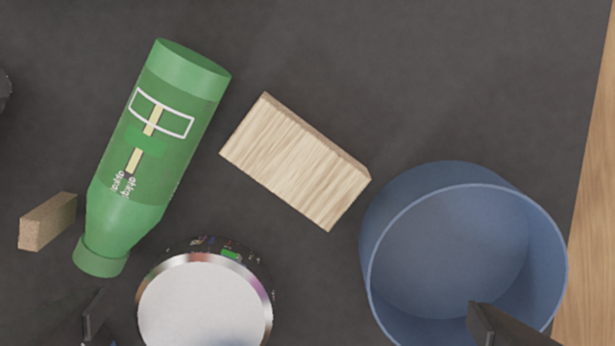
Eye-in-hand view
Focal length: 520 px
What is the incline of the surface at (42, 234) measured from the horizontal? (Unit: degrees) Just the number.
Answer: 89
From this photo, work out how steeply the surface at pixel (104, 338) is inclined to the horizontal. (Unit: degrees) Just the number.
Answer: 90
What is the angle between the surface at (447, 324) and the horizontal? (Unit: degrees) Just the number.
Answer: 89
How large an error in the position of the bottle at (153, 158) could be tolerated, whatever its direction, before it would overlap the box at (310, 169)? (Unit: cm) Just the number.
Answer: 1.3
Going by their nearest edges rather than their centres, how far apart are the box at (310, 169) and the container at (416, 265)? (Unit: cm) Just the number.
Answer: 1.6
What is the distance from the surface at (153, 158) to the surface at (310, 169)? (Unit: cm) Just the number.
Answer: 8.7
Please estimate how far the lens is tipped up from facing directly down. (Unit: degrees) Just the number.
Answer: 15
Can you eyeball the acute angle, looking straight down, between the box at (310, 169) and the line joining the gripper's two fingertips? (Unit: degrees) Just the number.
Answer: 34
